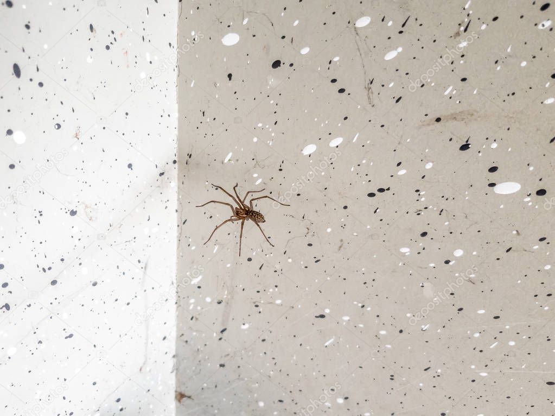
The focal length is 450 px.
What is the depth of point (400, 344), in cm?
30.6
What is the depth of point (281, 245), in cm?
30.8
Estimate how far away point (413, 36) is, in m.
0.24
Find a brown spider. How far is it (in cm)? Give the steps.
Position in the image: (242, 211)
Edges: (196, 205), (288, 205)
Apparent size = 288 − 196 = 92 px
Real size ≈ 6.0 cm
Depth = focal length × real size / apparent size = 450 × 6.0 / 92 = 29.3 cm
